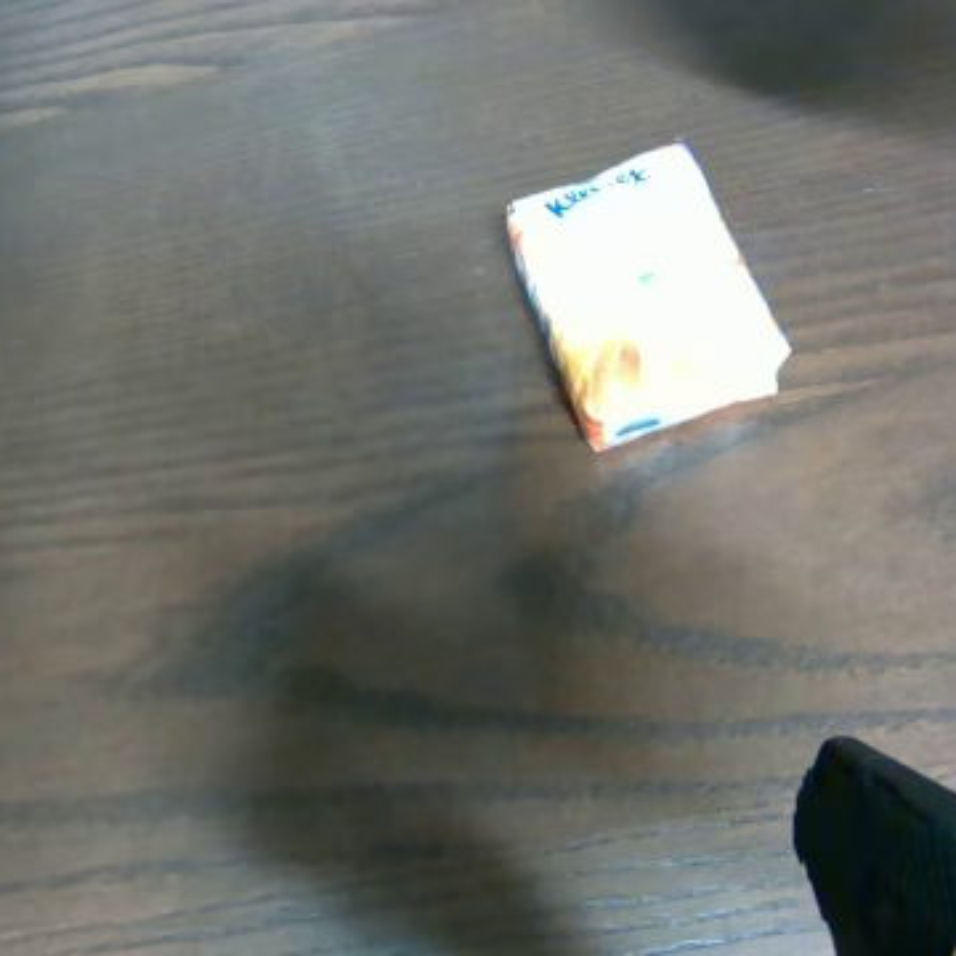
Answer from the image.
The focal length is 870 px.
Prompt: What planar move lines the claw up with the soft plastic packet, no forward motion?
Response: Move the gripper 3.0 in right and 0.2 in up.

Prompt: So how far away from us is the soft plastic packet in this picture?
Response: It's about 8.8 in away.

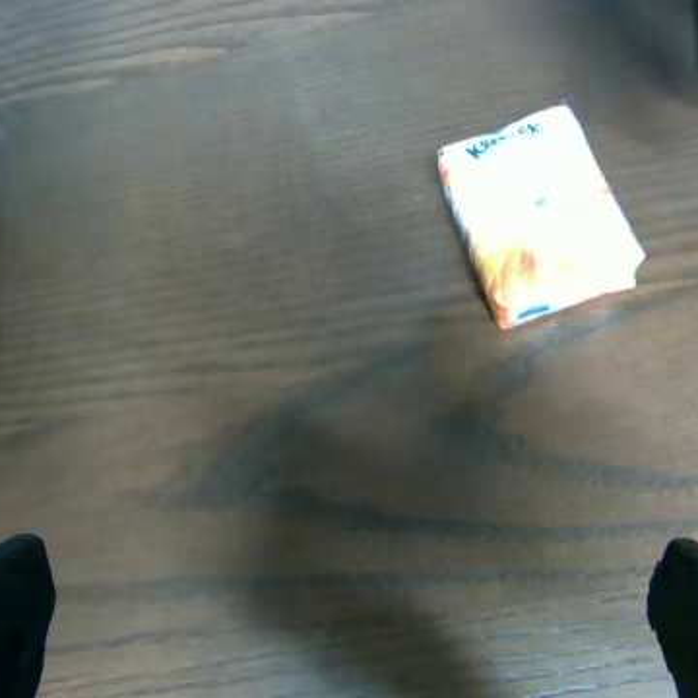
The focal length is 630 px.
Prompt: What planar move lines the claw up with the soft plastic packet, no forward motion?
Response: Move the gripper 2.8 in right and 0.7 in up.

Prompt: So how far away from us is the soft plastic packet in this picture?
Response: It's about 9.0 in away.

